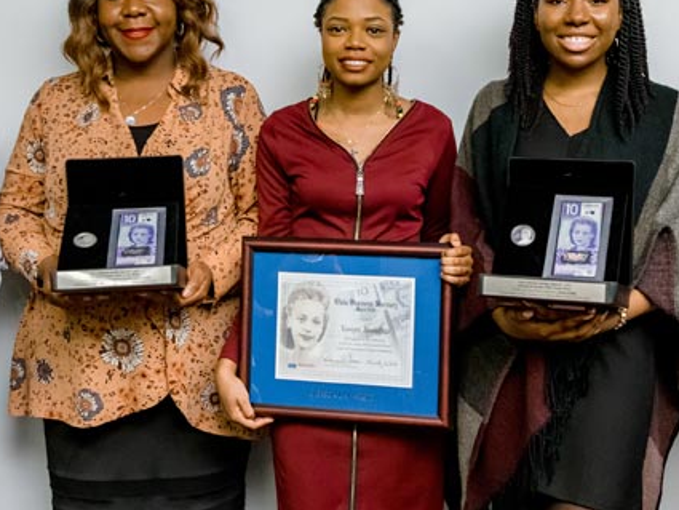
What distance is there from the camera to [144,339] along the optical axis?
6.75 feet

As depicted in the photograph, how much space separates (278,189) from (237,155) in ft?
0.47

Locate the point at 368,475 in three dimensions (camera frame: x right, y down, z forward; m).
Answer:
(0.06, 0.46, 1.94)

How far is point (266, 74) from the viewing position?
8.15 feet

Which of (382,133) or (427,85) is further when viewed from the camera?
(427,85)

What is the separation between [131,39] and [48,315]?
0.64 meters

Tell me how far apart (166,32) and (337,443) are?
3.19ft

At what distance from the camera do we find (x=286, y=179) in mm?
2034

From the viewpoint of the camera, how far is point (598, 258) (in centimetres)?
164

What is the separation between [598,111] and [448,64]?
0.70 metres

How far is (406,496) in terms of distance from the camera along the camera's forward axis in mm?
1965

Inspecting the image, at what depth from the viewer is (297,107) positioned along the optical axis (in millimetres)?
2036

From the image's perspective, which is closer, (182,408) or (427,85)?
(182,408)

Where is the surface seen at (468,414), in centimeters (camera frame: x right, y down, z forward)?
(27, 33, 195)

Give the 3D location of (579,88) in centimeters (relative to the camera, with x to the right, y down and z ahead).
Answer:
(49, -34, 187)

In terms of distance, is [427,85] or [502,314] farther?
[427,85]

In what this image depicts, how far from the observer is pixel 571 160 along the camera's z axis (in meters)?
1.67

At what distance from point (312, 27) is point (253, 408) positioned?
1.06 metres

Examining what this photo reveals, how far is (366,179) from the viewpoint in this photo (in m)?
1.93

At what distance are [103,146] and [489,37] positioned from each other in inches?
41.3

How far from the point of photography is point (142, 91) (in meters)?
2.11
